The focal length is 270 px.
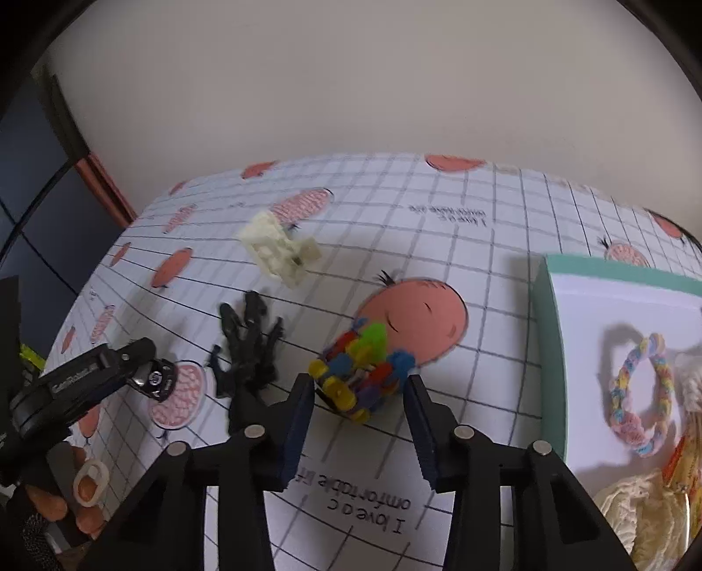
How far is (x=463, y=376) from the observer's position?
0.436 feet

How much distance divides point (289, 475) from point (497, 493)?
0.195 ft

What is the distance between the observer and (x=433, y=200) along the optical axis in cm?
21.9

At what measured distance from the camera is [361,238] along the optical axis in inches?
8.32

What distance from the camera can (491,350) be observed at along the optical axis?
0.136 meters

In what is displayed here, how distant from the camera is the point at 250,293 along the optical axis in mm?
172

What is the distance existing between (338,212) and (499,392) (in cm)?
19.8

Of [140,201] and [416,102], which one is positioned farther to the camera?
[140,201]

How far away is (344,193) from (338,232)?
0.202ft

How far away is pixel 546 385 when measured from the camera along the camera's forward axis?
10.8 centimetres

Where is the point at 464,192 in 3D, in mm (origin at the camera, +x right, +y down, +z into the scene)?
(99, -107, 217)

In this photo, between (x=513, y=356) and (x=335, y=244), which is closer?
(x=513, y=356)

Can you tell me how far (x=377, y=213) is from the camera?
225 mm

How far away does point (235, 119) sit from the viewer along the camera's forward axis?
1.238ft

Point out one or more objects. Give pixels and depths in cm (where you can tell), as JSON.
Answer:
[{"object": "colourful block toy", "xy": [362, 371]}, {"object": "bead bracelet", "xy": [641, 395]}, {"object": "teal-rimmed tray", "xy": [544, 351], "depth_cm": 11.7}, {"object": "cream lattice toy", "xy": [281, 248], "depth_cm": 16.6}, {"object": "car", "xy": [159, 379], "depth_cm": 16.5}, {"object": "black clawed toy", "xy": [248, 351], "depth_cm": 14.9}]

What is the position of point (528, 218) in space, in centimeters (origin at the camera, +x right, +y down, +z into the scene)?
(14.6, -7.7, 18.4)

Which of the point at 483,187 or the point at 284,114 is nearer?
the point at 483,187

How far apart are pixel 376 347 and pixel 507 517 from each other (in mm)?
111
